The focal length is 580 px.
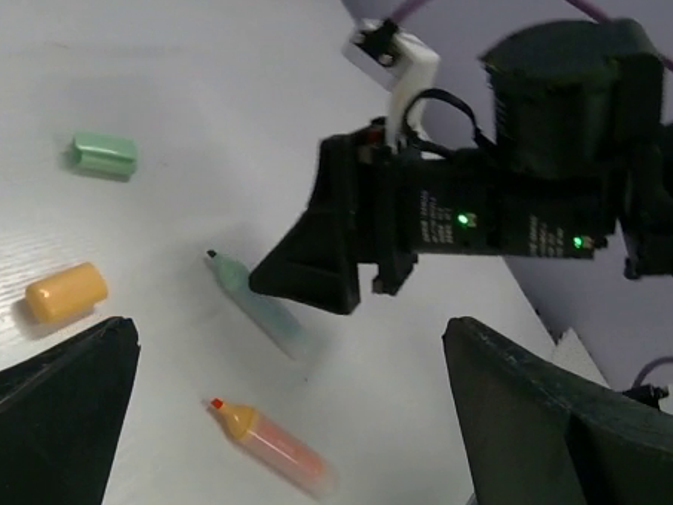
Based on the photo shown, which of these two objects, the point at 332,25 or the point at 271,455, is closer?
the point at 271,455

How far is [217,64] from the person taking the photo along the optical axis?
52.1cm

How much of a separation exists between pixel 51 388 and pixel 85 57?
0.377 m

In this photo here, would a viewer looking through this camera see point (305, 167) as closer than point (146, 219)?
No

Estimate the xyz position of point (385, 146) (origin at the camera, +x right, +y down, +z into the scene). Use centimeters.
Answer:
(2.6, -5.7, 31.4)

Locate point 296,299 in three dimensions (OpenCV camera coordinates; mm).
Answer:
(-25, 29, 361)

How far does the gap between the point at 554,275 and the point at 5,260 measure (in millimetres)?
682

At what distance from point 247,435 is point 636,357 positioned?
612mm

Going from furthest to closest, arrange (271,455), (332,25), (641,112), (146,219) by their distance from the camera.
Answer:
(332,25) → (146,219) → (271,455) → (641,112)

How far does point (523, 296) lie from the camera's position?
2.471ft

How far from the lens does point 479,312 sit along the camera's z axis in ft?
2.120

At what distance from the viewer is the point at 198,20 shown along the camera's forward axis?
21.02 inches

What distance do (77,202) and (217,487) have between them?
191 millimetres

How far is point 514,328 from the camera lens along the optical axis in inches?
27.21

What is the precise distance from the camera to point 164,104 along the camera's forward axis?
0.448 meters

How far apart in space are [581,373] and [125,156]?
62.3 centimetres

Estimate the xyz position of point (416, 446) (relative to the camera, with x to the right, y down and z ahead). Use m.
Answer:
(0.064, 0.157, 0.468)

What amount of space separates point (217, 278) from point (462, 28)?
54.3 centimetres

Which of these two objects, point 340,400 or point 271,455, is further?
point 340,400

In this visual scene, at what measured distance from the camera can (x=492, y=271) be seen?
28.38 inches

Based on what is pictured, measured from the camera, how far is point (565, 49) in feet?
0.856

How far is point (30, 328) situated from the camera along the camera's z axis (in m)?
0.296

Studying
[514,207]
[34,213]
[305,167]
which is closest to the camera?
[514,207]
